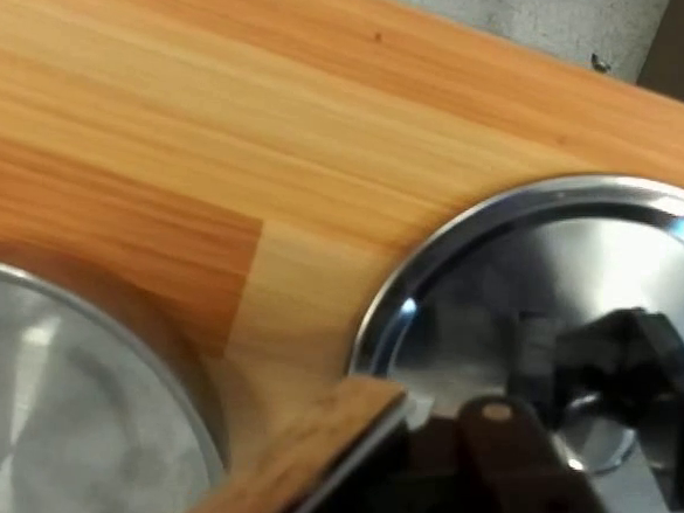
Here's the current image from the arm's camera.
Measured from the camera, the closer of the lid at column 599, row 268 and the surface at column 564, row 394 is the surface at column 564, row 394.
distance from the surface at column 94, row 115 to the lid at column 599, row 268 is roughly 0.101 m
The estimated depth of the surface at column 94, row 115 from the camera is 0.166 m.
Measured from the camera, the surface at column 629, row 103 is 0.160 m away.
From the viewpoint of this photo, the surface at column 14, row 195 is 0.171 m away.
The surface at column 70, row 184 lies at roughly 0.170 m from the camera.
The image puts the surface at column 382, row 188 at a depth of 0.167 m.
